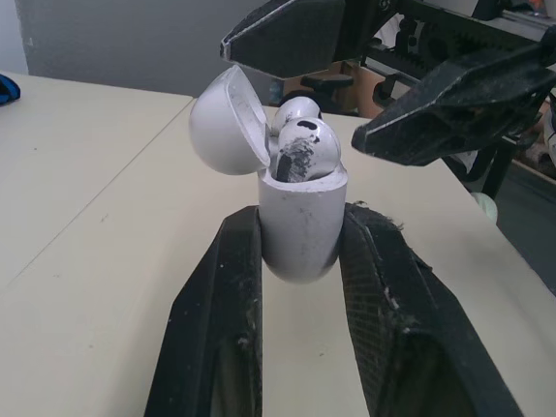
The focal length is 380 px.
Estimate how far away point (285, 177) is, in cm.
7.9
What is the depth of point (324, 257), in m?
0.085
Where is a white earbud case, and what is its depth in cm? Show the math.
Location: (299, 220)
Edges: (218, 78), (334, 261)
Span in pixels = sqrt((334 - 218)**2 + (261 - 78)**2) = 217 px
Actual span ~ 4.8 cm
Depth = focal length * actual span / span in pixels = 380 * 4.8 / 217 = 8.4 cm
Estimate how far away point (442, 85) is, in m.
0.097
